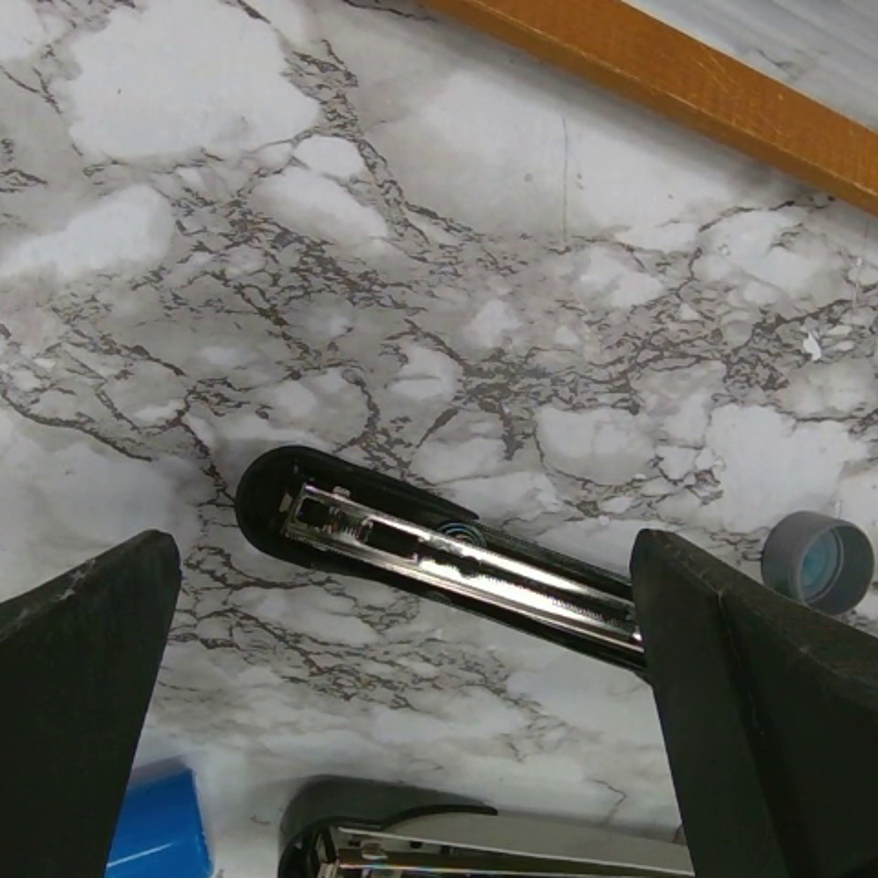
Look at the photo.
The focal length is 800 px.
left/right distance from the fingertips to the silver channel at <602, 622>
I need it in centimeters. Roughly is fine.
5 centimeters right to line up with the silver channel at <602, 622>.
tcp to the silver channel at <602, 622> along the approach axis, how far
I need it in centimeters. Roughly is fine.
Around 2 centimeters to go.
